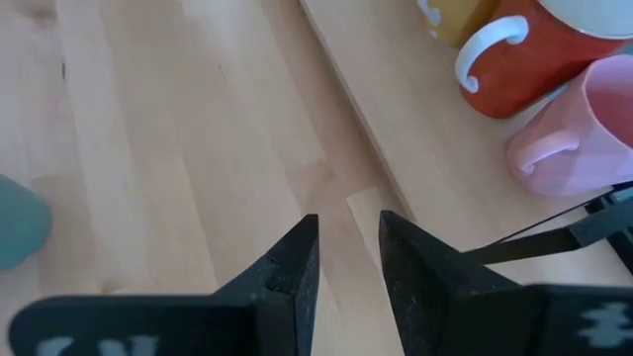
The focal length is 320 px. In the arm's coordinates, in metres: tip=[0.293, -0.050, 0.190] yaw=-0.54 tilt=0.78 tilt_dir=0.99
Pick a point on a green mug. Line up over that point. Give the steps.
Green mug: at (25, 211)
Where the gripper would land: (318, 289)
Error right in the picture ~ -0.245 m
Error up in the picture ~ 0.055 m
Picture right, in the arm's axes = (cos(yaw), sin(yaw)) = (cos(-0.54), sin(-0.54)) = (0.858, -0.514)
Picture up, in the arm's axes = (-sin(yaw), cos(yaw)) = (0.514, 0.858)
Move = error right * picture right + error up * picture up = -0.245 * (0.858, -0.514) + 0.055 * (0.514, 0.858) = (-0.182, 0.173) m
Goal = tip + move = (0.293, -0.050) + (-0.182, 0.173) = (0.111, 0.123) m
Length of the move = sqrt((-0.182)**2 + 0.173**2) = 0.251 m
Lined up before moving (within 0.02 m)? 0.251 >= 0.02, so no
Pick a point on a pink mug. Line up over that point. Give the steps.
Pink mug: at (570, 151)
Where the gripper would land: (318, 289)
Error right in the picture ~ 0.179 m
Error up in the picture ~ 0.087 m
Picture right, in the arm's axes = (cos(yaw), sin(yaw)) = (cos(-0.54), sin(-0.54)) = (0.858, -0.514)
Picture up, in the arm's axes = (-sin(yaw), cos(yaw)) = (0.514, 0.858)
Move = error right * picture right + error up * picture up = 0.179 * (0.858, -0.514) + 0.087 * (0.514, 0.858) = (0.198, -0.017) m
Goal = tip + move = (0.293, -0.050) + (0.198, -0.017) = (0.491, -0.067) m
Length of the move = sqrt(0.198**2 + (-0.017)**2) = 0.199 m
Lined up before moving (within 0.02 m)? 0.199 >= 0.02, so no
